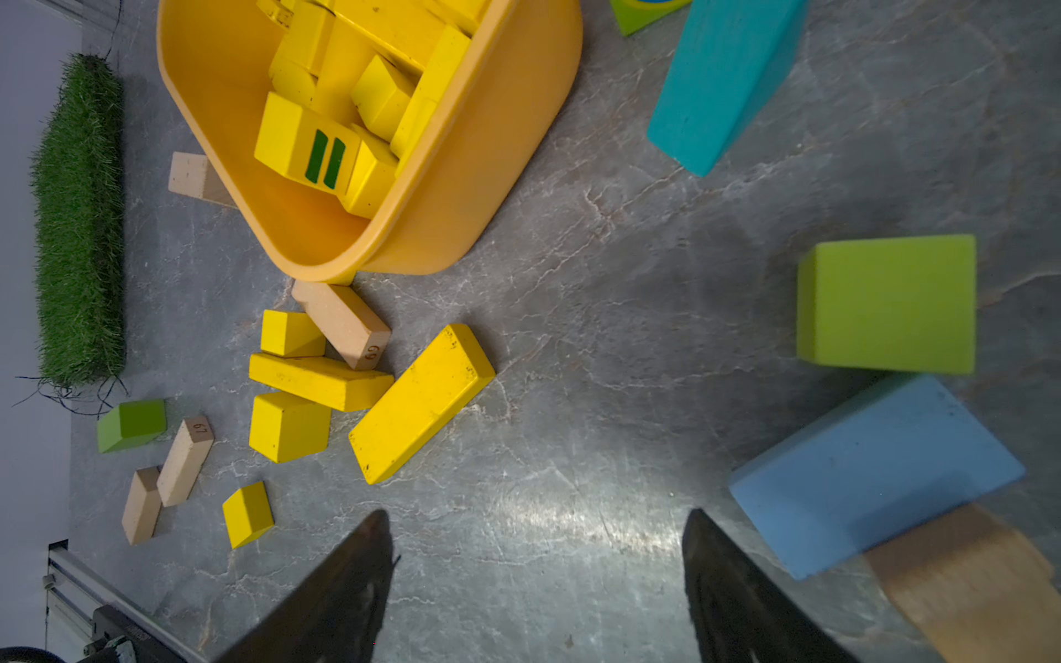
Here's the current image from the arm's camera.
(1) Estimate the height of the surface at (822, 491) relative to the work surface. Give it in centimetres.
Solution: 1.5
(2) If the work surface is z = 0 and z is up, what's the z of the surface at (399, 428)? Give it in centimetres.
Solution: 1.5
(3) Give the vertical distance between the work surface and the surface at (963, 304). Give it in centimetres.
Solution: 2.9
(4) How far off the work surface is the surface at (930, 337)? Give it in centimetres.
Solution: 2.9
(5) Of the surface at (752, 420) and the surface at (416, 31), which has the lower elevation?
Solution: surface at (752, 420)
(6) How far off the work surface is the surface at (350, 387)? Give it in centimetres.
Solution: 2.6
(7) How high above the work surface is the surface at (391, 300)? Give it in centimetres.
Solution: 0.0
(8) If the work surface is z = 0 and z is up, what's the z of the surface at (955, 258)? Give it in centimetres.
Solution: 2.9
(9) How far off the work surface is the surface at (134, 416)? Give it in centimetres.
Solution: 2.1
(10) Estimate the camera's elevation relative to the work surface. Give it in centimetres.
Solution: 14.9
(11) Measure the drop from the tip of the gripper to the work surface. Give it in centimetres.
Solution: 6.3
